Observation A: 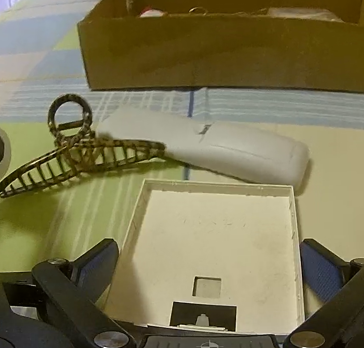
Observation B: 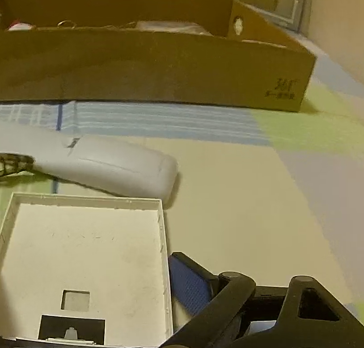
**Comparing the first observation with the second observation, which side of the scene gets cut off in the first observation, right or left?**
right

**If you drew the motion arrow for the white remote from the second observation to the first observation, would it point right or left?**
right

